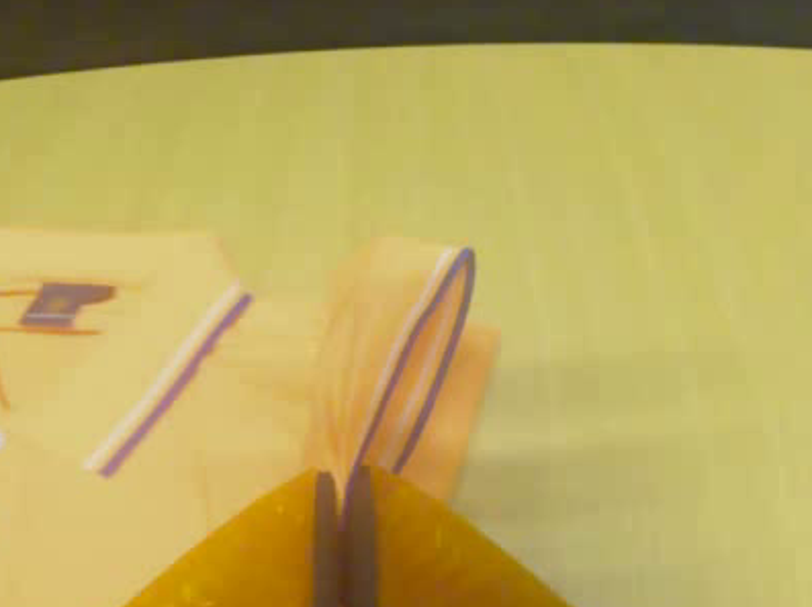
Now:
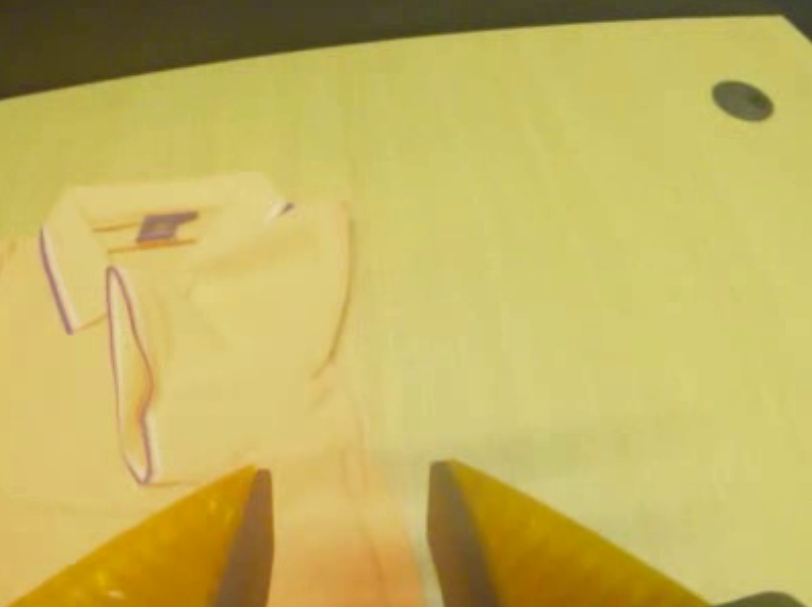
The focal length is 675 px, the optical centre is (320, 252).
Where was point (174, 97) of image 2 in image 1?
[138, 102]
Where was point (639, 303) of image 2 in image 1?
[758, 507]
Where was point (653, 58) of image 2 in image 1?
[790, 101]
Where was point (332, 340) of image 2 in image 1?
hidden
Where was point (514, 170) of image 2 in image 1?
[597, 258]
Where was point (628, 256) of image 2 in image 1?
[754, 422]
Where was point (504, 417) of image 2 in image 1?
out of view
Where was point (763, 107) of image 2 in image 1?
out of view
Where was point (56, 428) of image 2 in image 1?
out of view
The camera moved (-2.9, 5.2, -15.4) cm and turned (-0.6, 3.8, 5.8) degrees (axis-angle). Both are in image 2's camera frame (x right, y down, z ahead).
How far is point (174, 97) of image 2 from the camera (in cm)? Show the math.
Match in image 1: (138, 102)
Lens distortion: too large to triangulate
Depth ≈ 55.3 cm
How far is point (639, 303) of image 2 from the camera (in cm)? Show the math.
Match in image 1: (758, 507)
Lens distortion: too large to triangulate
Depth ≈ 34.8 cm
